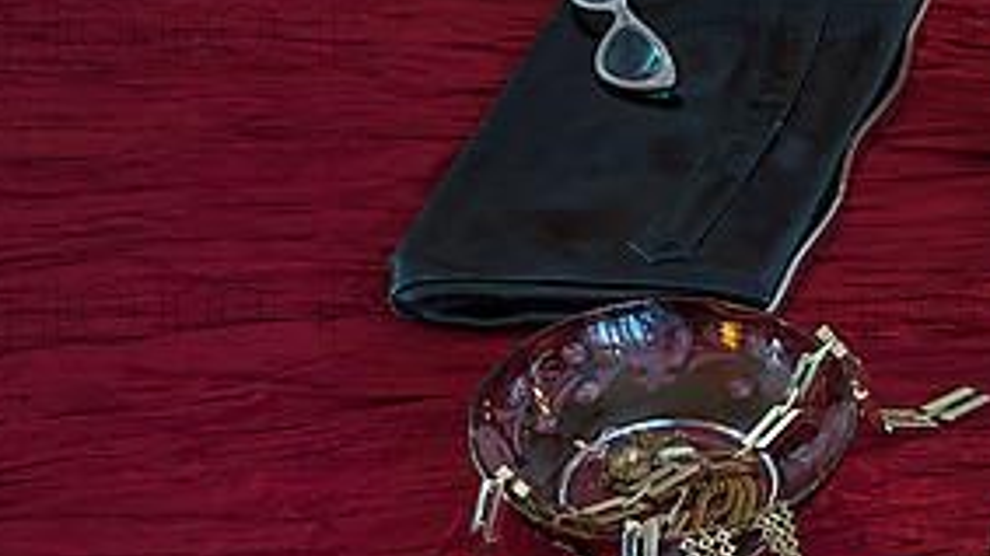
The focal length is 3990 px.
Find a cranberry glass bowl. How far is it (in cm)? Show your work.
Position in the image: (648, 407)
Opposite edges: (470, 442), (858, 368)
Size in the image = √((858 - 470)² + (442 - 368)²) = 395 px
Real size ≈ 14.3 cm
Depth = focal length · real size / size in the image = 3990 · 14.3 / 395 = 144.4 cm
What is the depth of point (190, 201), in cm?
159.3
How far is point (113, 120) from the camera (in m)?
1.633
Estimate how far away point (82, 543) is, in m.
1.452
